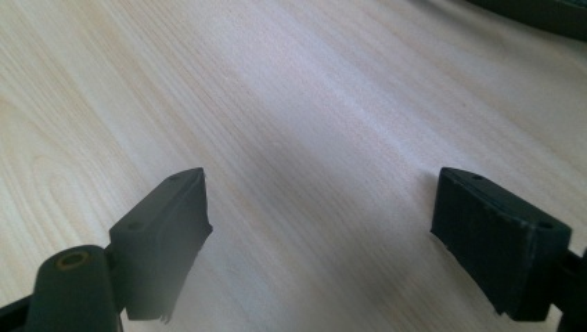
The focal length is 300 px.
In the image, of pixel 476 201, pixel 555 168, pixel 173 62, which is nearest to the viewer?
pixel 476 201

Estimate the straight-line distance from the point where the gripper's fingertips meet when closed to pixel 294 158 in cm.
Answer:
1.3

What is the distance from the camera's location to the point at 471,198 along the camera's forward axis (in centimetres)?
7.4

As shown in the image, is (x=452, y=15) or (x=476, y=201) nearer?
(x=476, y=201)

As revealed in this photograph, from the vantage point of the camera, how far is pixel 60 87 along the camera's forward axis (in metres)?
0.14

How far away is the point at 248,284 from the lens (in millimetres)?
115

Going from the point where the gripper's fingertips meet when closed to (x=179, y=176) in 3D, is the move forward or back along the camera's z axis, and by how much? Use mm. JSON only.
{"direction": "back", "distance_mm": 21}

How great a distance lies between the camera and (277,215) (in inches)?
4.58

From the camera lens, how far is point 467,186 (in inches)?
2.99

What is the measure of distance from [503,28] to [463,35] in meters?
0.01

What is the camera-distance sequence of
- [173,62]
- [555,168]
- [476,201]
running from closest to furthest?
[476,201] < [555,168] < [173,62]

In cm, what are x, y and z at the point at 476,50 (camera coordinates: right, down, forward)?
(6.7, -4.2, 11.0)

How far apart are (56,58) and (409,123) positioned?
16.2 cm

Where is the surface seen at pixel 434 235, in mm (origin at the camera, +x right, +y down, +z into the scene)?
(50, 25, 106)

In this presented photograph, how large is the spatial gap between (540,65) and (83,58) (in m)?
0.19

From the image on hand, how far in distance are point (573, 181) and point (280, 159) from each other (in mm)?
101

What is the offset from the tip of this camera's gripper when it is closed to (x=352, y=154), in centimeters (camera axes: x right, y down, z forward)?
(1.4, -1.1, 0.1)

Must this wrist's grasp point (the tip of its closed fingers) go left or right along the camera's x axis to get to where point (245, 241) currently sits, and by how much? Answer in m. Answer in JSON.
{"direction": "left", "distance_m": 0.027}

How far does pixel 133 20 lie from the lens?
0.14 m

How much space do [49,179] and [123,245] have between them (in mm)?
103

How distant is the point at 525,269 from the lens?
0.06 meters

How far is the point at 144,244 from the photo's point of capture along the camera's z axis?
64 millimetres

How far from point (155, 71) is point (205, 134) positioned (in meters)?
0.04

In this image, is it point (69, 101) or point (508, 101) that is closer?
point (508, 101)

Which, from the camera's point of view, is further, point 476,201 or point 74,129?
point 74,129

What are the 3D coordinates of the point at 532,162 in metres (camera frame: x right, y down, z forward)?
(0.082, -0.001, 0.103)

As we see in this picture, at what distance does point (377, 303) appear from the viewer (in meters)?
0.11
